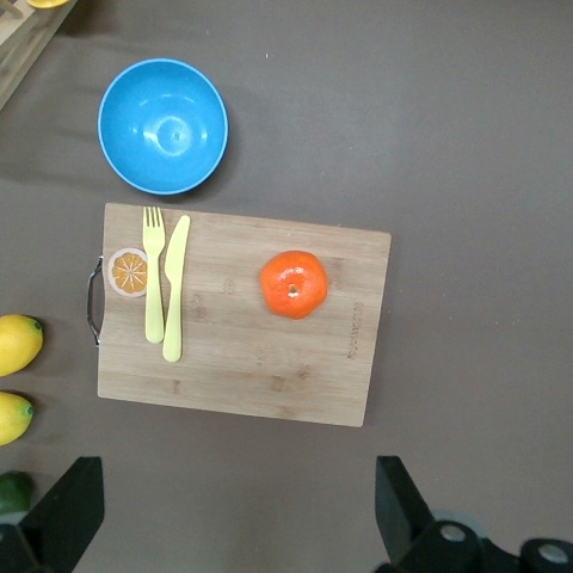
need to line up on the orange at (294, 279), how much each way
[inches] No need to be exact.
Right 1 inch, up 2 inches
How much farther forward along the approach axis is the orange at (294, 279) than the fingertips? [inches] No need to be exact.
13 inches
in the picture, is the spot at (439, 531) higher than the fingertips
No
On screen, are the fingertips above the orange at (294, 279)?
No
